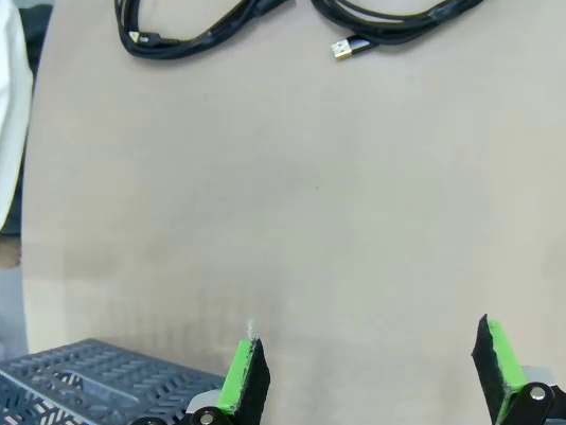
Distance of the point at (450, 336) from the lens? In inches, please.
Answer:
Roughly 9.6 inches from the viewpoint.
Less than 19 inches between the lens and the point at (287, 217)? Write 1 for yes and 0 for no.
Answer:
1
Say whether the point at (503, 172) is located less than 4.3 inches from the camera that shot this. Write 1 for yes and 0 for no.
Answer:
0
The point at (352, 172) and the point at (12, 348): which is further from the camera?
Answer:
The point at (12, 348), by depth.
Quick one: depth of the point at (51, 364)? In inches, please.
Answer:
Looks like 10.4 inches.
